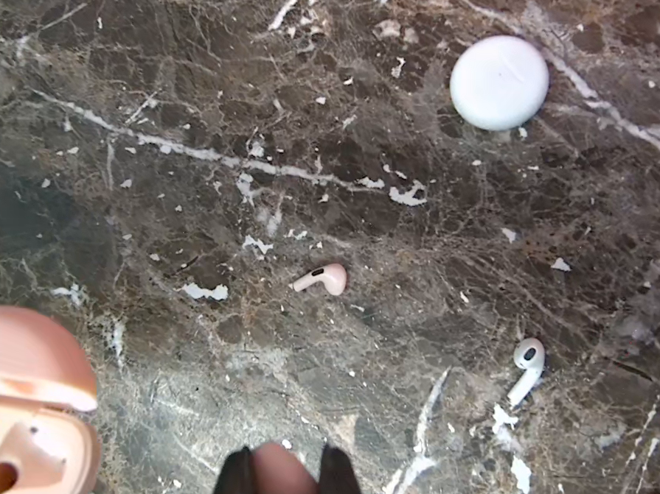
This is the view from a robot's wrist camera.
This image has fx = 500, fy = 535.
Question: What's the range from the camera to the surface at (226, 249)? Roughly is fine. Don't use digits.
Answer: three hundred eleven millimetres

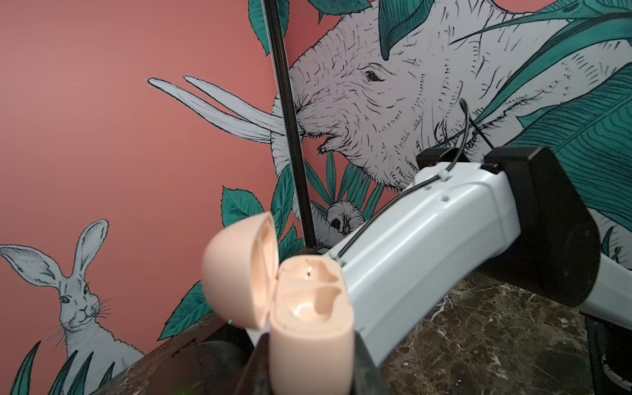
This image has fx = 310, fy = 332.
Question: What's the range from the camera to the surface at (244, 228)? Roughly is fine. Don't use digits.
Answer: ninety-two millimetres

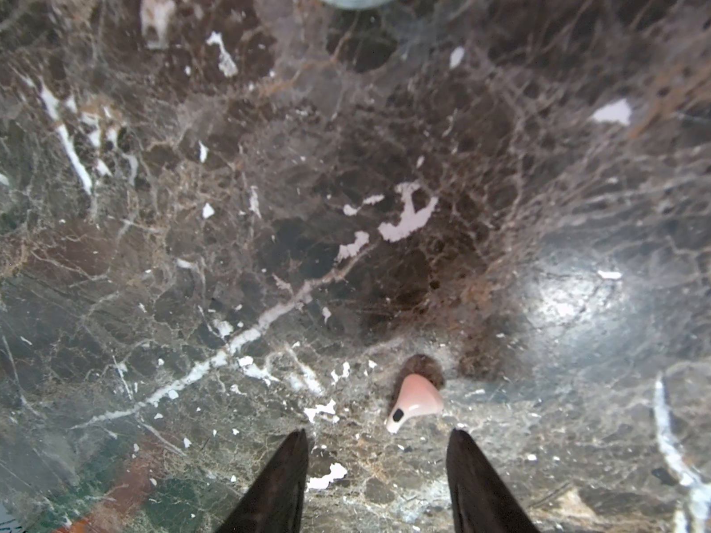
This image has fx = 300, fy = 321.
Question: What's the range from the camera to the surface at (584, 157)? Roughly is fine. Don't use digits.
Answer: seventy-five millimetres

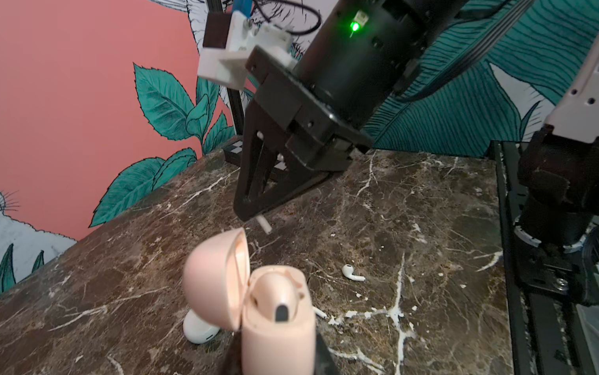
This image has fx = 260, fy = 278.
Question: What's the range from the camera to the surface at (27, 241)? Roughly is fine. Don't use digits.
Answer: four hundred sixty-four millimetres

